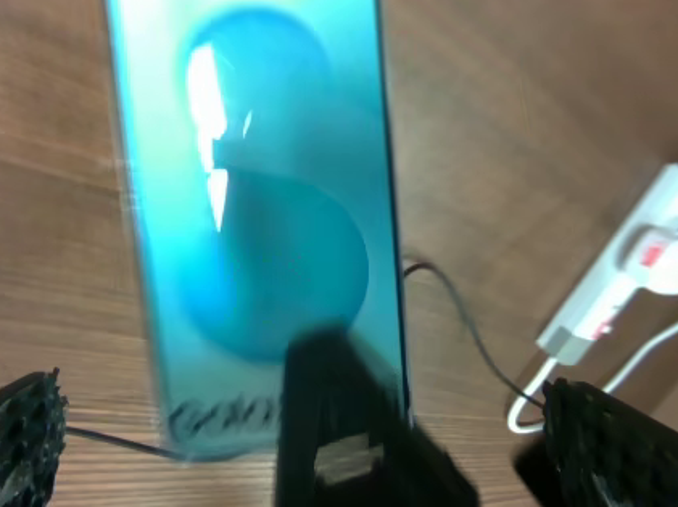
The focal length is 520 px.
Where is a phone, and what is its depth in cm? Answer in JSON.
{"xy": [243, 2], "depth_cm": 13.1}
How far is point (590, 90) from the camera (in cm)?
35.6
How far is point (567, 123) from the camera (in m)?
0.362
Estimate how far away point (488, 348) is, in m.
0.457
